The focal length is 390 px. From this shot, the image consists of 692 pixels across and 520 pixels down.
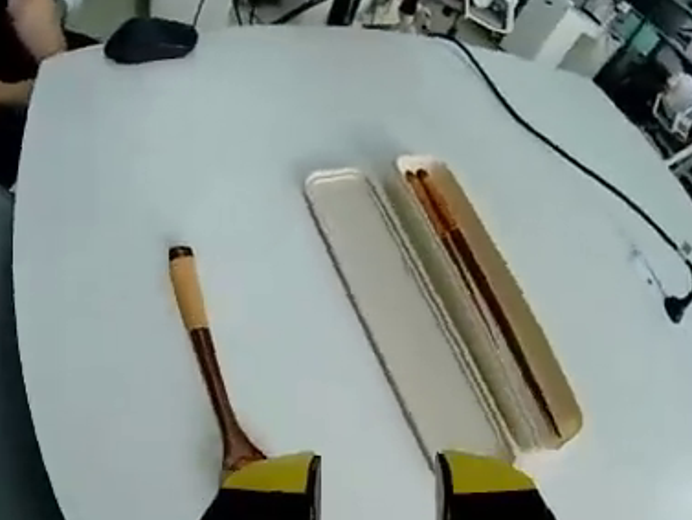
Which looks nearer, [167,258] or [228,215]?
[167,258]

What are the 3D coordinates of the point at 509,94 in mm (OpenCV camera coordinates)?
(246, -259, 523)

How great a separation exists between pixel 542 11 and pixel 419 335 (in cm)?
330.0

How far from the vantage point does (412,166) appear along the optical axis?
0.305m

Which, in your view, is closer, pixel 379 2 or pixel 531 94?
pixel 531 94

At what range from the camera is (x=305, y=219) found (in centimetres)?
26.8

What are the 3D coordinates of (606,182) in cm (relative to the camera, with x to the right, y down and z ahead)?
(34.5, -11.0, 42.8)

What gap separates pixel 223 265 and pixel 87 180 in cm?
12.9

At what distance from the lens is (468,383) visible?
0.754 feet

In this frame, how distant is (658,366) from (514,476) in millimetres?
362

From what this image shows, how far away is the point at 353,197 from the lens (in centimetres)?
28.9

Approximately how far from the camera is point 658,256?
425 millimetres

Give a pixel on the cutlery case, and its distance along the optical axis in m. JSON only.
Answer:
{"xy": [487, 313], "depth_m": 0.256}

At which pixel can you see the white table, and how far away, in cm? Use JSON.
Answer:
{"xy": [131, 147], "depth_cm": 25.9}

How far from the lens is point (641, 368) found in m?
0.291

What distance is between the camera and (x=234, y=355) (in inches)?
7.90

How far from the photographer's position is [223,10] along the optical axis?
1.649 metres

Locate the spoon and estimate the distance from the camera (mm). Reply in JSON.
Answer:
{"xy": [210, 359], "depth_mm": 190}

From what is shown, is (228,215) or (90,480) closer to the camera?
(90,480)

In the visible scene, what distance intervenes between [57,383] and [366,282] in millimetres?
199
